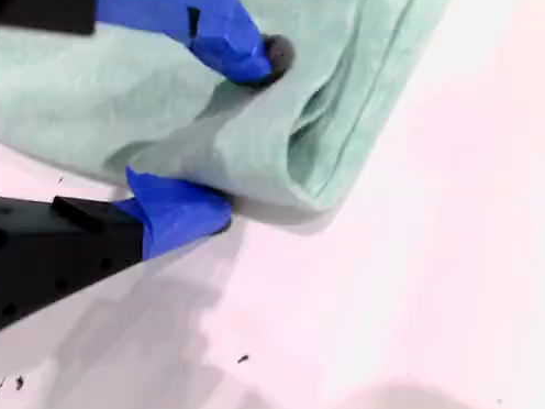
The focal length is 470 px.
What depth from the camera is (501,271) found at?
0.385ft

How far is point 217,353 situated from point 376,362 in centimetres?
4.5

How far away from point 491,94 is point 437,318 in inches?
2.73

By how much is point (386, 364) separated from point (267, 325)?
0.034 metres

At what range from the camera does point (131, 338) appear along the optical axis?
0.478ft

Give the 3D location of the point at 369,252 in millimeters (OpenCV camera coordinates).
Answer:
(27, 15, 130)

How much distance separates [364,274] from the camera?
12.9cm

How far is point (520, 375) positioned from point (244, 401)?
6.9cm

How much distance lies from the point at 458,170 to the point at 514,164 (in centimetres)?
1.3

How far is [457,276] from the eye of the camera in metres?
0.120

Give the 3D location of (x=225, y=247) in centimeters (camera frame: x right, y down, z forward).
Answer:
(-1.4, 1.5, 14.5)

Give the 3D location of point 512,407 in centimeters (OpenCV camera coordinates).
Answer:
(5.5, 5.1, 11.0)

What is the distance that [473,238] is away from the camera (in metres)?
0.122

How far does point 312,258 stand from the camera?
135 mm

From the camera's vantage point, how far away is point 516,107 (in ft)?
0.427

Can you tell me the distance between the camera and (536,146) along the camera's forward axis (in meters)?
0.125

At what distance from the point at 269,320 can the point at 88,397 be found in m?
0.062

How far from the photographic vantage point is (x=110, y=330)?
149mm
